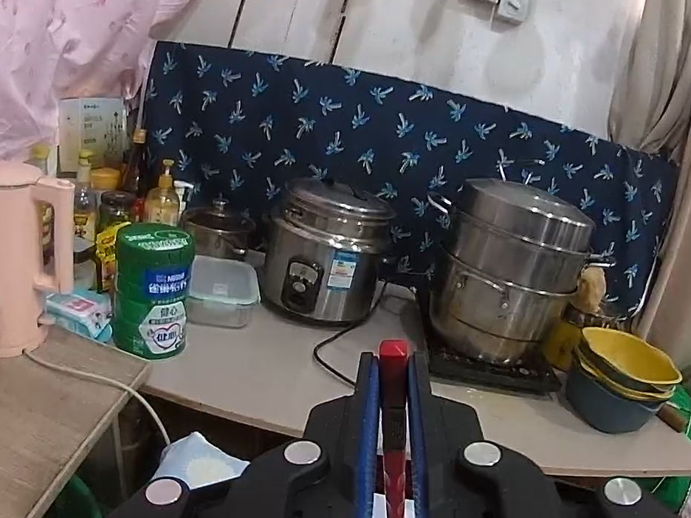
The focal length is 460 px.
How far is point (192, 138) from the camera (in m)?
1.07
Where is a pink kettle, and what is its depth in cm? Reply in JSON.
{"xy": [7, 261], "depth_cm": 41.8}
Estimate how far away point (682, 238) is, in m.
1.02
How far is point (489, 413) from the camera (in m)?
0.75
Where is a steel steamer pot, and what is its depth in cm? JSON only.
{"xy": [516, 244], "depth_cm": 76.9}
